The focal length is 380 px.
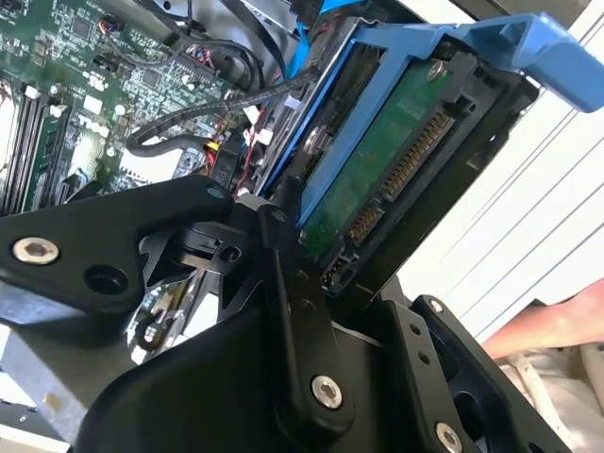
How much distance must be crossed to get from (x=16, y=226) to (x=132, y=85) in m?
0.279

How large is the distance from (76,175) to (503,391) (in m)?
0.373

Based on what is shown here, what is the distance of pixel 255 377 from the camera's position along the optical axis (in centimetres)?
7.0

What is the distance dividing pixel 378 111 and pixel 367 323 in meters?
0.065

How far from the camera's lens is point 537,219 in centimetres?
38.0

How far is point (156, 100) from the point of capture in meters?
0.312

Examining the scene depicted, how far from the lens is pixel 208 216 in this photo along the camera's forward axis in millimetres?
103

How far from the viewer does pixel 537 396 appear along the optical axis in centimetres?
66.9

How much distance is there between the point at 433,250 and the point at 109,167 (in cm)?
33.5

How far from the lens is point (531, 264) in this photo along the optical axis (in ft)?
1.341

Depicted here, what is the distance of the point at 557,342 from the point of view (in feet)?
1.901

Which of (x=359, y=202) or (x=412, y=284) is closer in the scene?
(x=359, y=202)

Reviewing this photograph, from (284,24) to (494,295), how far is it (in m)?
0.378

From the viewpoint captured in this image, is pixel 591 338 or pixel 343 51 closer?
pixel 343 51

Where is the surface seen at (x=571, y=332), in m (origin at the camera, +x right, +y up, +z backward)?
(0.421, -0.168, -0.575)

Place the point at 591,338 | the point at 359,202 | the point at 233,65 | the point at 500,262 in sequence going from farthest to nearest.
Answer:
the point at 591,338
the point at 500,262
the point at 233,65
the point at 359,202

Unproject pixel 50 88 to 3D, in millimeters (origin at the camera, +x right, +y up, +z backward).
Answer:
(-209, 114, -308)

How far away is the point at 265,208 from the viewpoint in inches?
4.64

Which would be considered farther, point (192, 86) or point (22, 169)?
point (22, 169)

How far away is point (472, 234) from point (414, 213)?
32.8 centimetres

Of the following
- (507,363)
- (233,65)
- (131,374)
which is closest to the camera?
(131,374)

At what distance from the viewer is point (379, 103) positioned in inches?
4.59

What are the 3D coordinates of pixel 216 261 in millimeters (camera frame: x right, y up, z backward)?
(-24, -11, -107)
